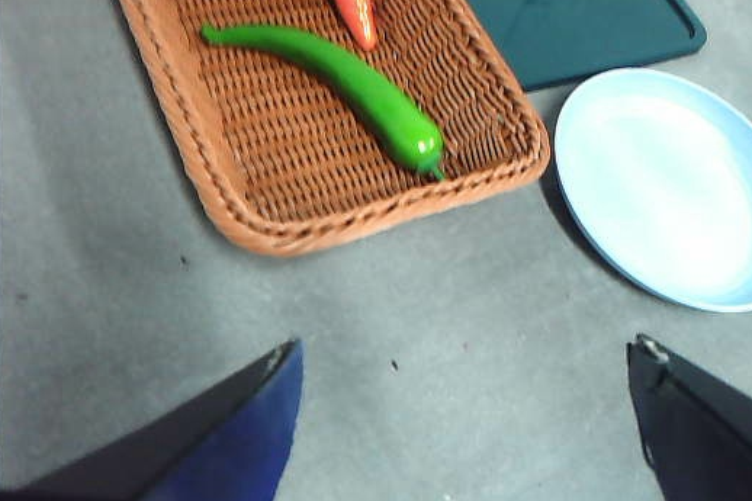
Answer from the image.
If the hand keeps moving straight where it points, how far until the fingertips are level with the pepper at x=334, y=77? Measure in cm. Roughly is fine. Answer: 29cm
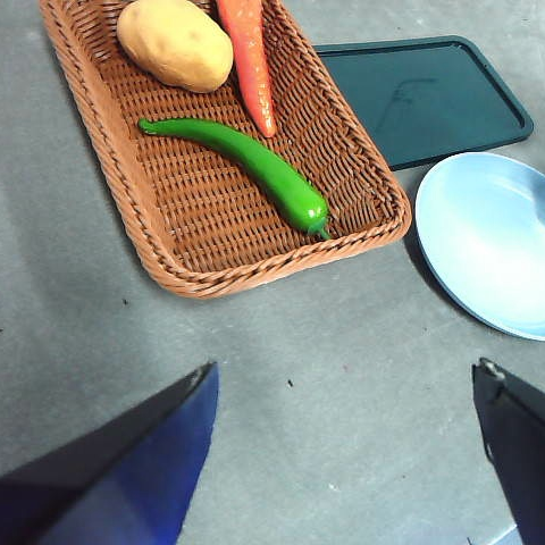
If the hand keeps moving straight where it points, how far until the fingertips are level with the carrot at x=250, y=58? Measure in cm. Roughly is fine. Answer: 35cm
